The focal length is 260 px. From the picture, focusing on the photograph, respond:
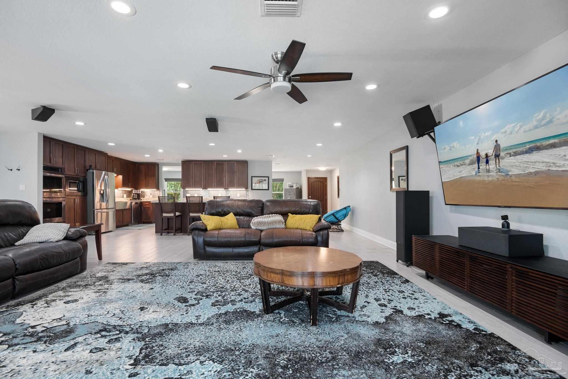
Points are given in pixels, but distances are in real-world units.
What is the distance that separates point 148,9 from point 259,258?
208 centimetres

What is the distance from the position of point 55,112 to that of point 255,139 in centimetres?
353

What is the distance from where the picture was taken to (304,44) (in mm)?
1872

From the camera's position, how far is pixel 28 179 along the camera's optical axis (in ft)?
17.9

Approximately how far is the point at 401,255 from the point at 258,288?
227 cm

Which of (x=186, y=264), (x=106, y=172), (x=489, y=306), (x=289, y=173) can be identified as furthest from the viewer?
(x=289, y=173)

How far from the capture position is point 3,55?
2.43 m

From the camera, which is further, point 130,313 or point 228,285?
point 228,285

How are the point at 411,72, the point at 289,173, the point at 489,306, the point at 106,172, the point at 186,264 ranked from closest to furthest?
the point at 489,306 < the point at 411,72 < the point at 186,264 < the point at 106,172 < the point at 289,173

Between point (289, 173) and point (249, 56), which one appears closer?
point (249, 56)

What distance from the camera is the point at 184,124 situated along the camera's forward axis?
482cm

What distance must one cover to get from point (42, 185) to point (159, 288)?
487 centimetres

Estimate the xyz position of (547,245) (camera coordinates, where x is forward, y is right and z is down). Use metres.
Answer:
(2.24, 2.27, 0.48)

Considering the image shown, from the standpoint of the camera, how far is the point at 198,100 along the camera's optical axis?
11.9 ft

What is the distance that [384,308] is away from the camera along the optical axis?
2316 millimetres

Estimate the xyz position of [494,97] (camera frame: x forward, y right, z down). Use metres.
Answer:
(2.74, 2.20, -0.96)

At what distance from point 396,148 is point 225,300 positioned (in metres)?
3.97

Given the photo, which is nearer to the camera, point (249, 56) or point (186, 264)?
point (249, 56)

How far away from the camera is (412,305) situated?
7.79 feet

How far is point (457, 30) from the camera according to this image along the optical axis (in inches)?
82.1

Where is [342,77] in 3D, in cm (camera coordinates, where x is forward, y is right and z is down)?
(240, 54, -102)

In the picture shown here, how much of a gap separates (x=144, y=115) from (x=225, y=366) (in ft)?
13.3

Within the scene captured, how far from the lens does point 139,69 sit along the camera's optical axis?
2.71 metres
